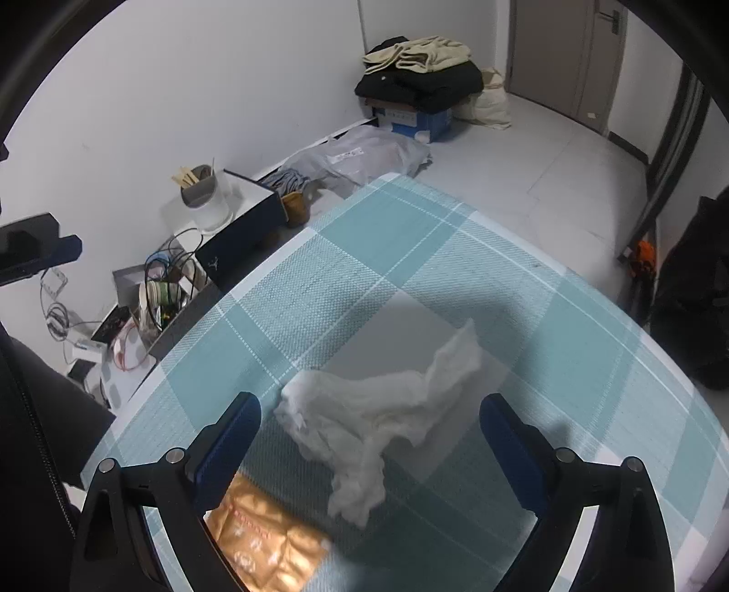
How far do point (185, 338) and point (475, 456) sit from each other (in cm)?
18.1

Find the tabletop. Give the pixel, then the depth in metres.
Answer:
(570,346), 0.126 metres

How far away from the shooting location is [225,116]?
610 millimetres

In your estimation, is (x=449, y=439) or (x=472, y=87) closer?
(x=449, y=439)

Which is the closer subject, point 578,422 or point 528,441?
point 528,441

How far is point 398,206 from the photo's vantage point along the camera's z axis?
0.19m

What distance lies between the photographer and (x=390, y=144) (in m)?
0.78

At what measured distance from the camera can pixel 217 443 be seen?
0.240 ft

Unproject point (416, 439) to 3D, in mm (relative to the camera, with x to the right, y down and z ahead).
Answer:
(20, 55, 115)

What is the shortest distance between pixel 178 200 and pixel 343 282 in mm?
852

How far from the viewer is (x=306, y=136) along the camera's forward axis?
2.845ft

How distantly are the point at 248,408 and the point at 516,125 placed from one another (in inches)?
66.50

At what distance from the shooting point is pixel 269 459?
0.386 feet

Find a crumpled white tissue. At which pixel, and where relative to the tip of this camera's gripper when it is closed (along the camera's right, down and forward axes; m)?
[378,419], offset (0.002, 0.007, -0.015)

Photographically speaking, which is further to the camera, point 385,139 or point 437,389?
point 385,139

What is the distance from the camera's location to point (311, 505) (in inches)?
4.18

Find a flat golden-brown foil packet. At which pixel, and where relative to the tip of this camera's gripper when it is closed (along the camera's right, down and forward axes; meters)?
(264, 538), offset (-0.052, 0.068, -0.035)

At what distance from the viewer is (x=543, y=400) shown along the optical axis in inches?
4.58

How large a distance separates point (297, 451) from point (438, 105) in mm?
1027

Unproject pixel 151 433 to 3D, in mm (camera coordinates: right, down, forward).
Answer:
(-138, 73, 124)
